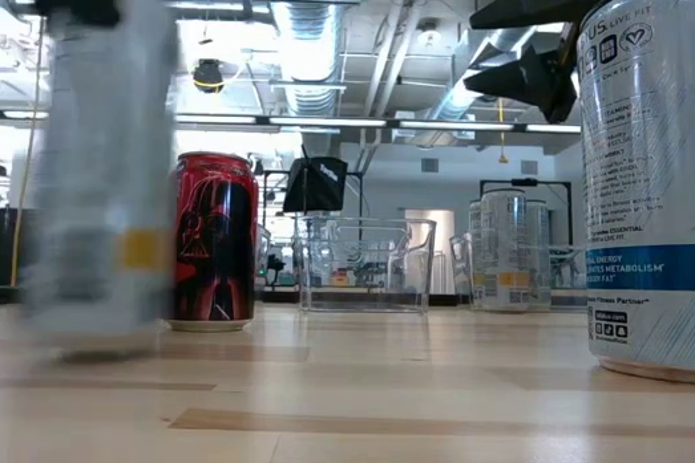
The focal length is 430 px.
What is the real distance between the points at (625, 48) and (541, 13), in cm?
8.5
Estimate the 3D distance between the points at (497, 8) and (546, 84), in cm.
9.6
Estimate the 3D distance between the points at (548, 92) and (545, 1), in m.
0.092
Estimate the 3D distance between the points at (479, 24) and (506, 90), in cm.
7.7
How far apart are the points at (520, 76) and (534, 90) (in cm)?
2.0
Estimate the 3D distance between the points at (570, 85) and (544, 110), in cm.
3.1
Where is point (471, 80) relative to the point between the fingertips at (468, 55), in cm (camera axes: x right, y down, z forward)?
1.2, 1.0, 2.9
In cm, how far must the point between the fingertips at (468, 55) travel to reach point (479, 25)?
3.5
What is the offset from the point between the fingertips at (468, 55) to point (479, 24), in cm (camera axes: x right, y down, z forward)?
-0.4, -0.8, -3.6
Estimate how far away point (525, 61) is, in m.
0.389
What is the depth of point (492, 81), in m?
0.383
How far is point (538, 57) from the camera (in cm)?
39.3
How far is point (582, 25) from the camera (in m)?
0.339
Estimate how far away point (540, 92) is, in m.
0.374
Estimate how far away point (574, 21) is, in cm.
33.4
